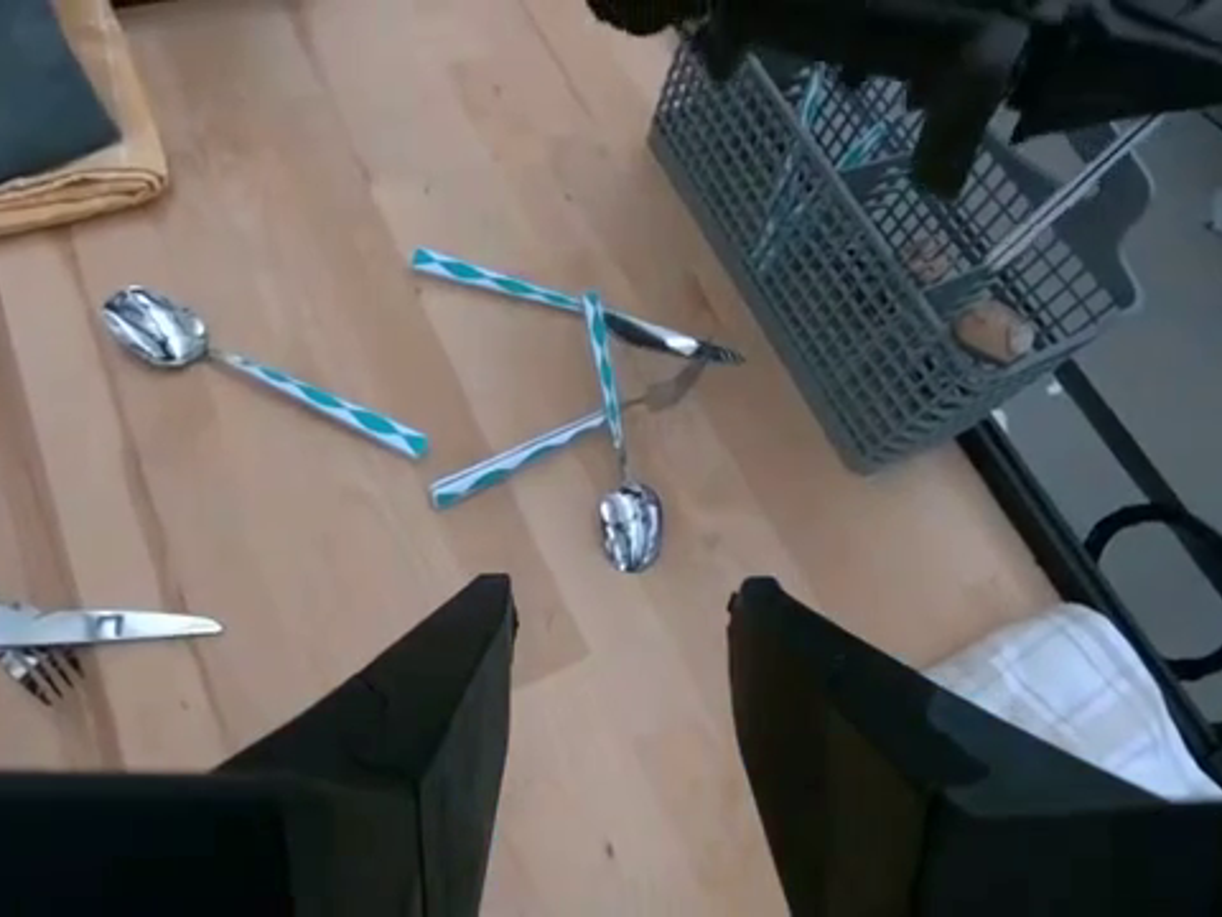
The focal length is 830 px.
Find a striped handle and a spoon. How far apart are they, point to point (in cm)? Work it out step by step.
Striped handle: pixel (474, 480), depth ≈ 47.4 cm
Spoon: pixel (159, 327), depth ≈ 47.7 cm
Difference across the image ≈ 20.5 cm
Depth difference = 47.7 − 47.4 = 0.3 cm
Straight-line distance = √(difference across the image² + depth difference²) = √(20.5² + 0.3²) = 20.5 cm
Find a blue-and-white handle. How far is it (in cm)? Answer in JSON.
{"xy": [367, 421], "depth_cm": 48.0}
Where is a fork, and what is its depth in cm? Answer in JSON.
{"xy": [39, 666], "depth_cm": 40.4}
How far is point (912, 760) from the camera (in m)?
0.06
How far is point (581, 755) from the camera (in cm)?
42.9
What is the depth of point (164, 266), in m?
0.51
